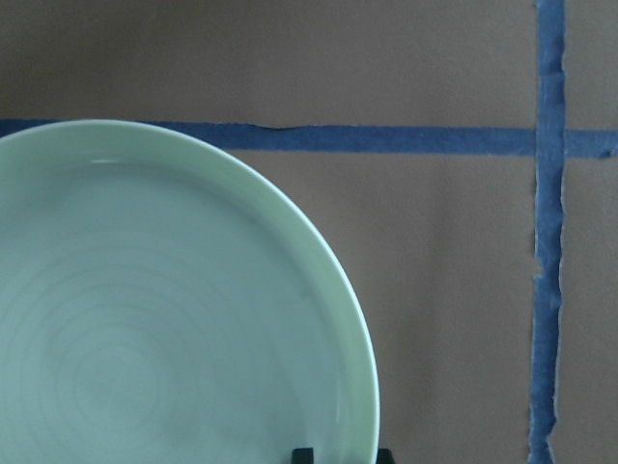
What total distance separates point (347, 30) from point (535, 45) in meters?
0.067

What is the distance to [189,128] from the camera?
168mm

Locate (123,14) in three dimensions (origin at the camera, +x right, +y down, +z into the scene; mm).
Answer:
(-71, -83, 170)

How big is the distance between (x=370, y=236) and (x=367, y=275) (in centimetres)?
1.4

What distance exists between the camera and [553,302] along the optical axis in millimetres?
158

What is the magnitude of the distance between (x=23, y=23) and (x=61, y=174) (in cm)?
6.7

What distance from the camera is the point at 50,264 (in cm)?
16.3

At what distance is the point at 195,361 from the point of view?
16.2 cm

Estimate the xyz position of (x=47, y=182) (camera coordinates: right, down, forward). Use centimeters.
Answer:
(-9.2, -1.8, 15.8)

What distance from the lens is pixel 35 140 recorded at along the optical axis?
15.1 centimetres

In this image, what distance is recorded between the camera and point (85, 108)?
171 millimetres

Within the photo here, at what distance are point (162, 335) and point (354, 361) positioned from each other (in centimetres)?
6.9

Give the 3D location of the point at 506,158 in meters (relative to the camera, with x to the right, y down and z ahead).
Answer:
(0.070, -0.027, 0.159)

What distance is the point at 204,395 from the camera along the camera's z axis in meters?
0.162

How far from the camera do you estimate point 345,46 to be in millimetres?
164

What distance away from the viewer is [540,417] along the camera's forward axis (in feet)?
0.517

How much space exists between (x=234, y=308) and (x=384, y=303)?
0.177ft

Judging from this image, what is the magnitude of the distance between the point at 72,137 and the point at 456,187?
13.4 cm
